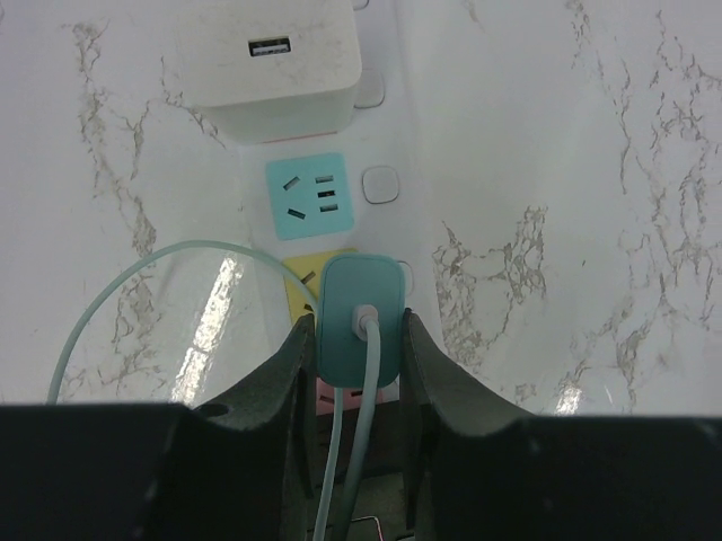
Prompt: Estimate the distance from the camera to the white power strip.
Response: 22.6 centimeters

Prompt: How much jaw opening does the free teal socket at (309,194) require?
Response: 3.9 centimeters

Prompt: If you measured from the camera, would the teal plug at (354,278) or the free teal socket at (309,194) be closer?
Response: the teal plug

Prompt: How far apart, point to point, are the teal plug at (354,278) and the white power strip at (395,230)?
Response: 9.2 centimeters

